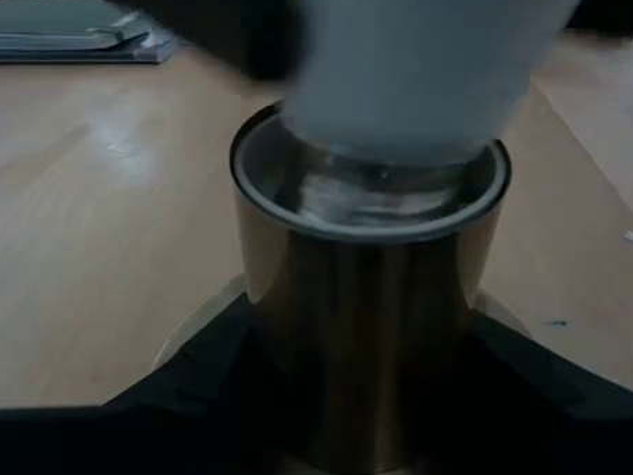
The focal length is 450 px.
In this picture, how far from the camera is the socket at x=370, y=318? around 66 millimeters
